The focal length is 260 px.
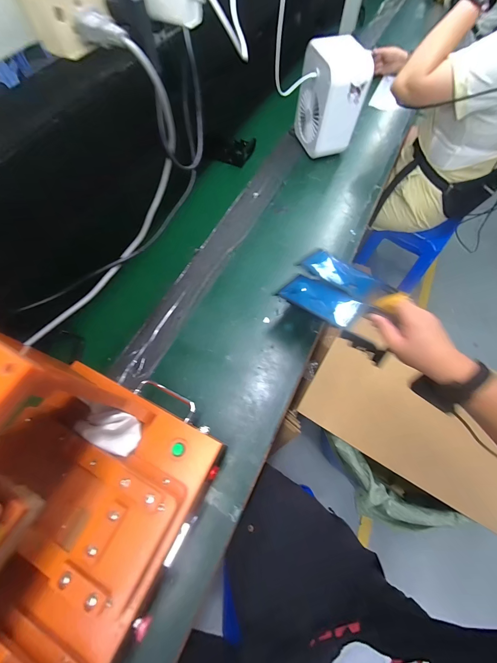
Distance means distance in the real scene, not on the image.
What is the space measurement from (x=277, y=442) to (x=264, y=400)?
0.22 metres

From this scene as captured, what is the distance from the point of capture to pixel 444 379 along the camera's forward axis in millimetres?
378

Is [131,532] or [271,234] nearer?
[131,532]

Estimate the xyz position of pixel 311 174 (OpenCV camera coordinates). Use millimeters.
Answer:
(185, -464, 771)

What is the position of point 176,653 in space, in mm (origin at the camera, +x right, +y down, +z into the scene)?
(-101, 445, 349)

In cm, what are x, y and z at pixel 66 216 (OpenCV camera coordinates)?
(-58.2, -36.5, 81.5)

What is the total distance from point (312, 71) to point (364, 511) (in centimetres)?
112.8

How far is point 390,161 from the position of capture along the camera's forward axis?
82.0 cm

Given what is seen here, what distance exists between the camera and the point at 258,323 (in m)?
0.55

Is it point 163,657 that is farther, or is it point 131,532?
point 163,657

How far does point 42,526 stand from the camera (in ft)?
0.93

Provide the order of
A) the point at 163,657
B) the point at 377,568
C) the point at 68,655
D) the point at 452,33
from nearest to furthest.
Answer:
the point at 68,655 < the point at 163,657 < the point at 377,568 < the point at 452,33

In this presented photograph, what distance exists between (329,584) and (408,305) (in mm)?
459

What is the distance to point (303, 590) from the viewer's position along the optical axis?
0.41m

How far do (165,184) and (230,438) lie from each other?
41.8 centimetres

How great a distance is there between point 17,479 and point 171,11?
546 millimetres

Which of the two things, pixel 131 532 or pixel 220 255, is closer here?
pixel 131 532

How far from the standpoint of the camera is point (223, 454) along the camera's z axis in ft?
1.45

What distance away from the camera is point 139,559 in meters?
0.27

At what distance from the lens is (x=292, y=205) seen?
70.9 cm

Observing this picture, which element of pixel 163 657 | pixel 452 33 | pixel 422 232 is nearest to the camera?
pixel 163 657

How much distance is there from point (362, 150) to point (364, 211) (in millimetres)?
276

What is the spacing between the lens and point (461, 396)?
0.38 m
